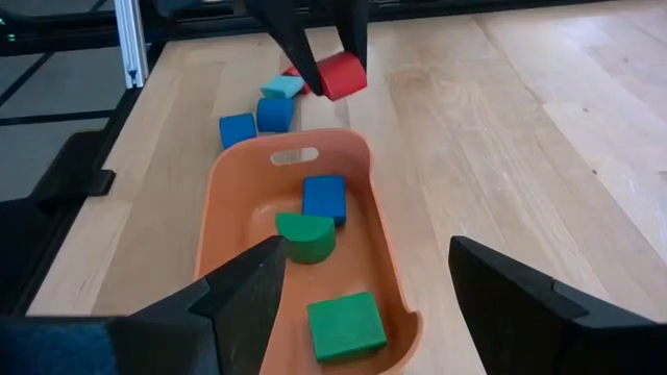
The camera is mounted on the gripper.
Q: Towing the red block seen at <341, 69> and the light blue block seen at <286, 84> away from the lens together, is the red block seen at <341, 69> the trailing one?
A: yes
Q: Advising a photographer using on-camera flash on two matching objects: which risks being underexposed, the green half-round block seen at <306, 230> or the light blue block seen at <286, 84>?
A: the light blue block
Q: If you crop this photo from the bottom edge upward, is the green half-round block seen at <306, 230> the last of the two to be cut away, compared with the light blue block seen at <286, 84>?
A: no
